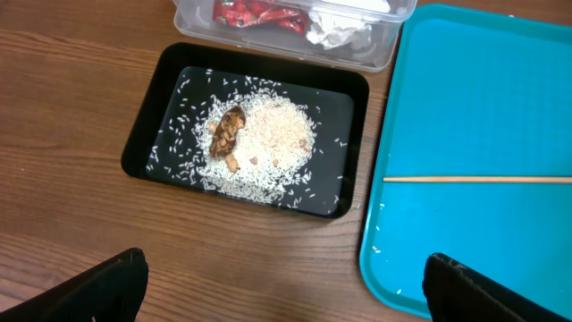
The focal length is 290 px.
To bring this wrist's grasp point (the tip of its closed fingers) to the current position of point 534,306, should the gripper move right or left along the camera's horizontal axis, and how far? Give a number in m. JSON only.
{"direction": "right", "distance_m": 0.054}

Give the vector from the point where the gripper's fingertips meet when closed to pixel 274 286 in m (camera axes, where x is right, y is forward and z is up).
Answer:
(-0.013, 0.232, -0.107)

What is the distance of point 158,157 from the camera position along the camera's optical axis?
0.372 metres

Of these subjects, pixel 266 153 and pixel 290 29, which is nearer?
pixel 266 153

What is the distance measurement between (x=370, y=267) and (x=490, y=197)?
0.171 m

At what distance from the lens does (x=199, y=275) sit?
333mm

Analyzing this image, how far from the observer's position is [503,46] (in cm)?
40.4

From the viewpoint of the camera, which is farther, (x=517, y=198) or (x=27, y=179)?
(x=27, y=179)

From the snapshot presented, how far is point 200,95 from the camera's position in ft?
1.295

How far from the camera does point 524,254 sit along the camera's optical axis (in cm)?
32.8

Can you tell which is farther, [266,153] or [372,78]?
[372,78]

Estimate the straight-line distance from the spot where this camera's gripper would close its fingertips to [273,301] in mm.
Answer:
259

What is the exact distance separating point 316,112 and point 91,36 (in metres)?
0.358

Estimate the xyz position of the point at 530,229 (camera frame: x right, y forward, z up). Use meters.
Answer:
(0.285, 0.336, -0.079)

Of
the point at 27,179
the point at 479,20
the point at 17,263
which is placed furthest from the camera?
the point at 479,20

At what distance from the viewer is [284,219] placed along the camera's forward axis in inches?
13.70

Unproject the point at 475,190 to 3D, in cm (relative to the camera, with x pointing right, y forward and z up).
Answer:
(22.9, 35.0, -3.4)

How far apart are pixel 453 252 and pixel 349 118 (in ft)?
0.660

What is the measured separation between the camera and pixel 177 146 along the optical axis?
375mm

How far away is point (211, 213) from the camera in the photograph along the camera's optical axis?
1.156 feet

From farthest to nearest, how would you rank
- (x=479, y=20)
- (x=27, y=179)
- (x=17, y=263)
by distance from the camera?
(x=479, y=20)
(x=27, y=179)
(x=17, y=263)

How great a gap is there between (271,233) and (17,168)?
1.128 feet

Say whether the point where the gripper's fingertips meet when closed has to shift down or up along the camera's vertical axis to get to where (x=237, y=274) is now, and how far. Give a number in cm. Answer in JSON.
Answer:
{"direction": "down", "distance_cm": 9.5}

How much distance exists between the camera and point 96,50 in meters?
0.424

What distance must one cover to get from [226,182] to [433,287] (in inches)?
11.63

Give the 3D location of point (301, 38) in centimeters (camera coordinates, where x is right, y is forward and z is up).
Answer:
(2.0, 40.2, 17.2)

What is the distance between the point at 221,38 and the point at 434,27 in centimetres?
31.0
